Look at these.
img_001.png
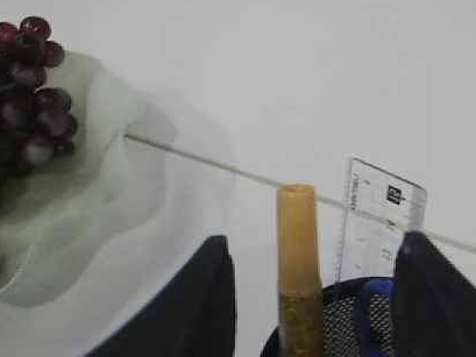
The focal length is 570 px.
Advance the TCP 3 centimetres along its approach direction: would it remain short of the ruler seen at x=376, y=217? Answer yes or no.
yes
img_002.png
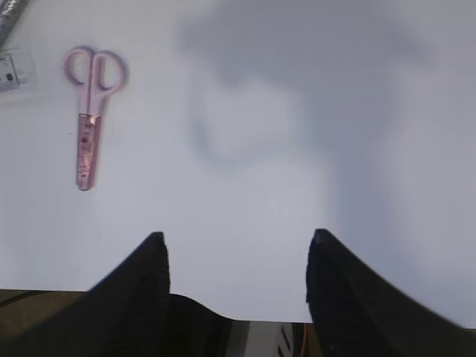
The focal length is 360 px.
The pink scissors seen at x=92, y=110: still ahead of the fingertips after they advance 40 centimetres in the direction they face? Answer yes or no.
no
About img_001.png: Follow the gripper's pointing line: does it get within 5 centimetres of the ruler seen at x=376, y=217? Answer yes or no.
yes
